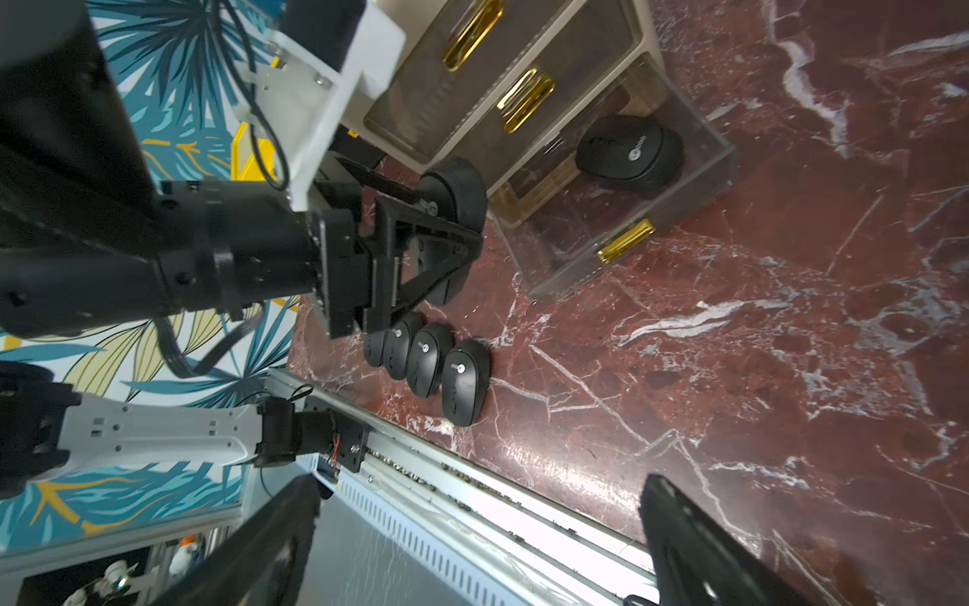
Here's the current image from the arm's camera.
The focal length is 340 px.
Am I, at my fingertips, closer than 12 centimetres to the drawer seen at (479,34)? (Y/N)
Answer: N
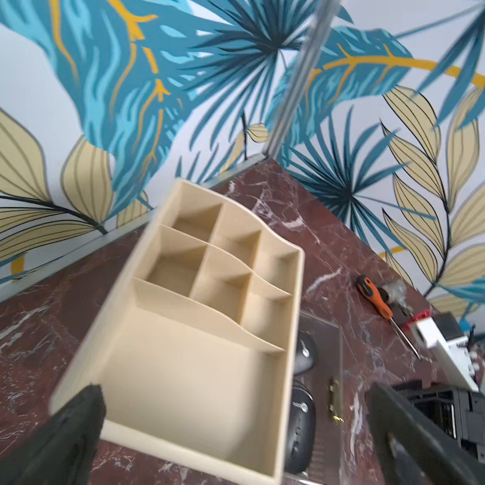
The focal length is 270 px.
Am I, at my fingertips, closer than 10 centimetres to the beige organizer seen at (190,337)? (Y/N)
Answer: N
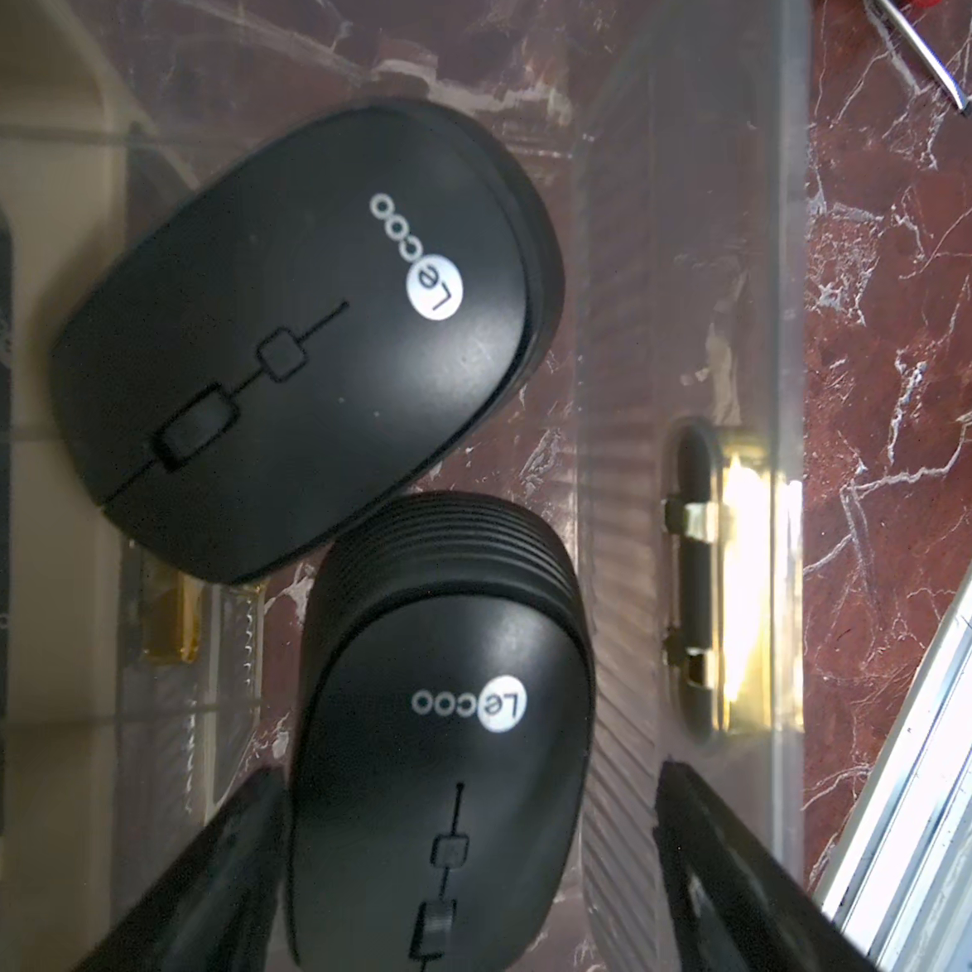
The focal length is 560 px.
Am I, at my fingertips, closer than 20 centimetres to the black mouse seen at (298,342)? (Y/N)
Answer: Y
